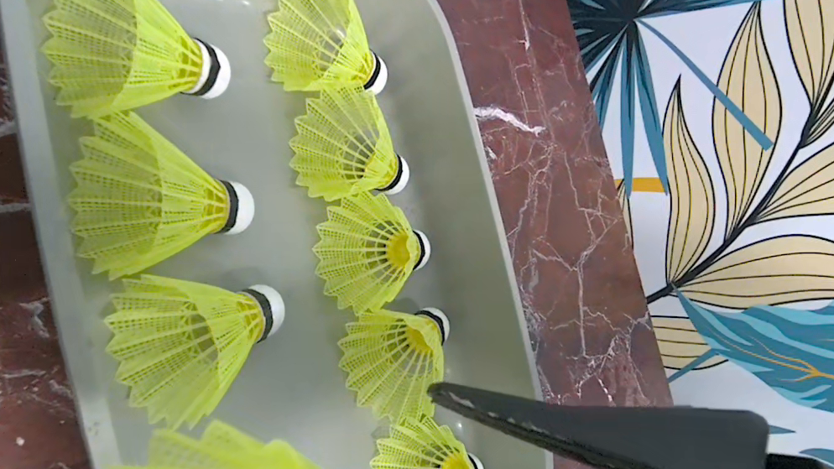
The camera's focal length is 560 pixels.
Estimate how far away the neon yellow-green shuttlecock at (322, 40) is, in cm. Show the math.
True size ~ 6.2 cm
Edges: (269, 66), (362, 22)
Size in the image = sqrt((362 - 269)**2 + (66 - 22)**2) = 103 px
Depth = focal length * true size / size in the image = 560 * 6.2 / 103 = 33.7 cm
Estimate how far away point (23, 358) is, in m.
0.232
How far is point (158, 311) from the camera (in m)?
0.253
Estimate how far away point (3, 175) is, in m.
0.238
